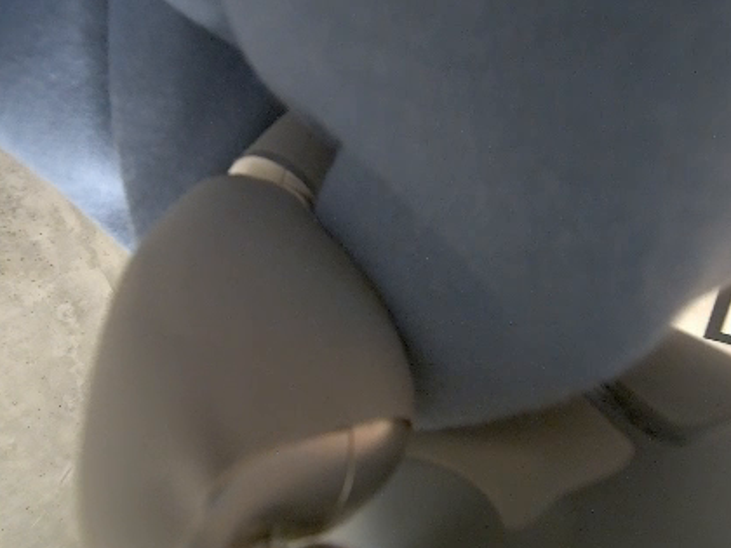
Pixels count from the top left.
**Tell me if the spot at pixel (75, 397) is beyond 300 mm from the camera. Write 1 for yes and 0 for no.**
1

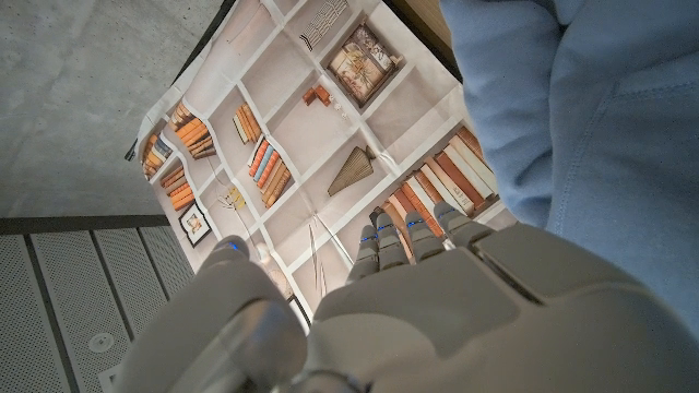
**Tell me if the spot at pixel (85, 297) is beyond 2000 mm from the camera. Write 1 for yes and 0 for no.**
0

